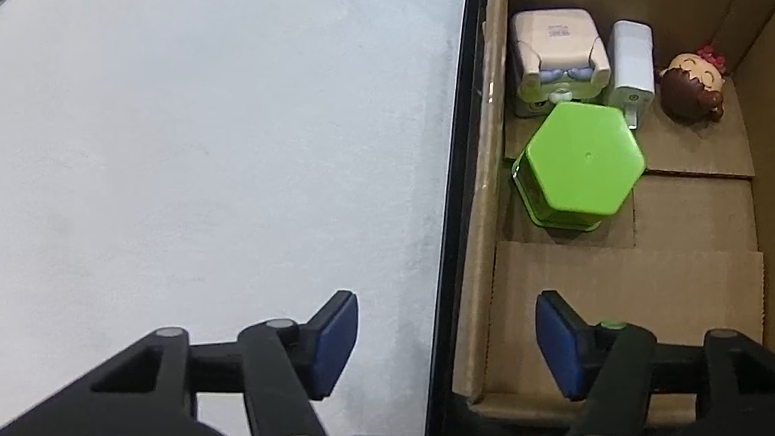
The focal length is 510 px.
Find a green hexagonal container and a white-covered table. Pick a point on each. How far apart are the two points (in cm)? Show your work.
Green hexagonal container: pixel (580, 167), depth: about 20.0 cm
White-covered table: pixel (217, 68), depth: about 31.6 cm
Gap in the image plane: about 22.4 cm
Depth gap = 31.6 - 20.0 = 11.6 cm
Straight-line distance = sqrt(gap in the image plane^2 + depth gap^2) = sqrt(22.4^2 + 11.6^2) = 25.2 cm
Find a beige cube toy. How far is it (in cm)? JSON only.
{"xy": [556, 51], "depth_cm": 22.8}
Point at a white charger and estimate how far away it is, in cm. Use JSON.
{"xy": [632, 62], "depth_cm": 23.2}
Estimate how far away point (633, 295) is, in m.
0.221
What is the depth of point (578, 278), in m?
0.227
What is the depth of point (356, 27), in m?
0.317
